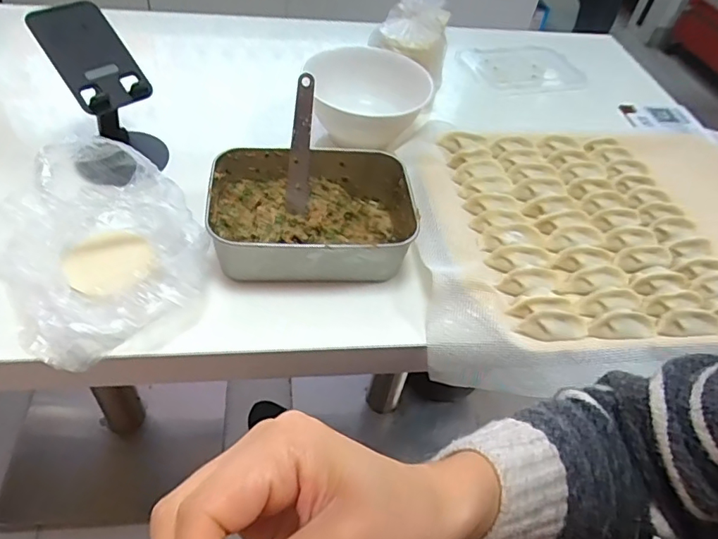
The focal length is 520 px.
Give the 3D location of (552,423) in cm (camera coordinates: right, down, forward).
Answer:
(11.4, 9.0, 31.2)

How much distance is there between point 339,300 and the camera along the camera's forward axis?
0.453 meters

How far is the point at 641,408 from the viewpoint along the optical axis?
1.037 feet

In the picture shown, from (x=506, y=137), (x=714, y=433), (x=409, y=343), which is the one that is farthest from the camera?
(x=506, y=137)

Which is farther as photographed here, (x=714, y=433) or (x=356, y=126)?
(x=356, y=126)

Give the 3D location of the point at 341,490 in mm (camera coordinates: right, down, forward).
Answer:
(-6, 77, 184)

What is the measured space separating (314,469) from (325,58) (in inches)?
20.34

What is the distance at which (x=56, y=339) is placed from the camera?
0.350m

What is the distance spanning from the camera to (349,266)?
45.1cm

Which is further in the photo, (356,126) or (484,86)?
(484,86)

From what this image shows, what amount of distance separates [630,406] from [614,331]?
0.142 metres

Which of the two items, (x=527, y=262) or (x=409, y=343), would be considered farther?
(x=527, y=262)

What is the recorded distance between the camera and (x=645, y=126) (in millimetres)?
732

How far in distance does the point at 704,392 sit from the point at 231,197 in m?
0.364

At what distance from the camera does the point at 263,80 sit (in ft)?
3.048

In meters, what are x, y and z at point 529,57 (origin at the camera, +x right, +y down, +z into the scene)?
(0.268, -0.334, 0.814)

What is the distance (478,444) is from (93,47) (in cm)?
47.8

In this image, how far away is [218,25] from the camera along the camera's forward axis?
850 mm

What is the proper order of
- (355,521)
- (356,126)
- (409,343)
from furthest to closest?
(356,126) → (409,343) → (355,521)

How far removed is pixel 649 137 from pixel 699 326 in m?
0.316

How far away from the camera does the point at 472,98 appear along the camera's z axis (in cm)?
72.9

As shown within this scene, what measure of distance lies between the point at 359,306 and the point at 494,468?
0.223 m

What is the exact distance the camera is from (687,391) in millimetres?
314
